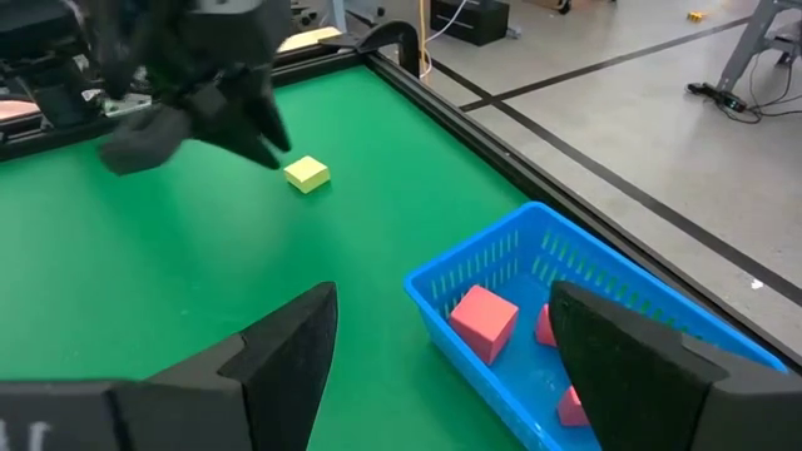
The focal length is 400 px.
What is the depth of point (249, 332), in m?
0.07
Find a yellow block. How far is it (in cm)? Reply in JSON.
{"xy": [307, 174], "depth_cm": 37.0}
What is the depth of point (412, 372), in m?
0.25
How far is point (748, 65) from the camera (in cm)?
222.3
